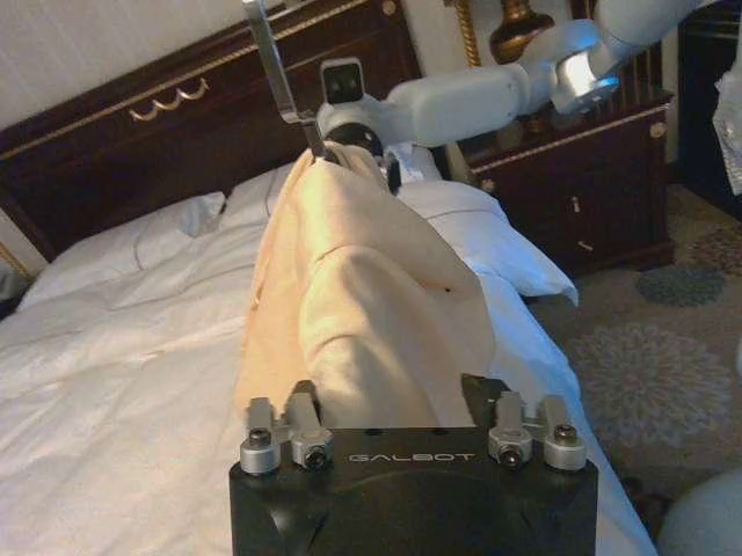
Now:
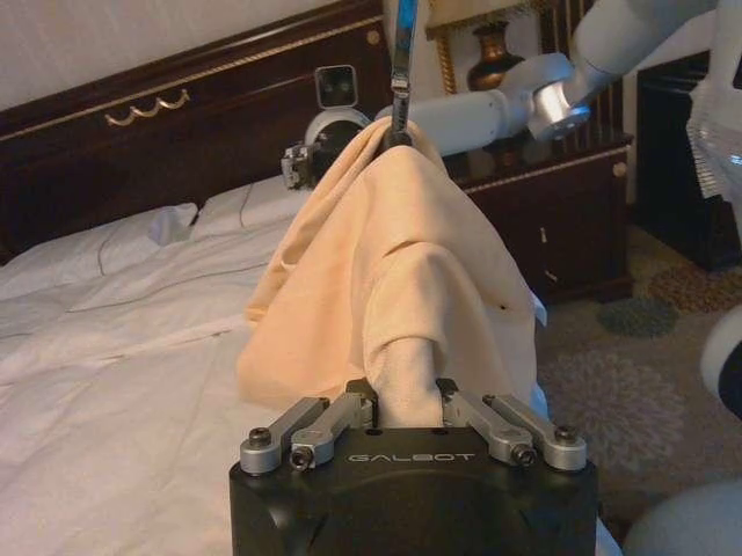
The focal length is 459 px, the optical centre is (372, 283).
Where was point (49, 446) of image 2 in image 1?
[101, 441]
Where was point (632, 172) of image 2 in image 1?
[673, 130]
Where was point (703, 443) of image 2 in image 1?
out of view
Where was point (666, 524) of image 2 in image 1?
[708, 505]
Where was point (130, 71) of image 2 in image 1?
[149, 64]
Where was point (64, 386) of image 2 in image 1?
[111, 382]
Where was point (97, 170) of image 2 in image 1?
[127, 166]
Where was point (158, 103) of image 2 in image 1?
[178, 95]
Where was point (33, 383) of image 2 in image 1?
[83, 380]
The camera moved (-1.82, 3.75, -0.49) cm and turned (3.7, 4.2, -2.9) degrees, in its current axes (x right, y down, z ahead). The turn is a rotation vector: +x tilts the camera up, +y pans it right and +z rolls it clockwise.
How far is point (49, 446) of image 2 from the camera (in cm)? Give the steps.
In image 1: (101, 441)
Lens distortion: small
Corrected for the turn = (101, 441) rotated by (-3.7, -4.2, 2.9) degrees = (37, 468)
Parallax in y = 468 − 446 = 22 px
Pixels from centre = 468 − 283 = 185 px
Depth = (focal length × move down − pixels from centre × move ahead) ÷ parallax = (459 × 3.75 − 185 × (-0.49)) ÷ 22 = (1721.25 − (-90.65)) ÷ 22 = 1811.9 ÷ 22 = 82.4 cm
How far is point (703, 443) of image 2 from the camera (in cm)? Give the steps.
In image 1: out of view, so can't triangulate
Depth ≈ 114.4 cm
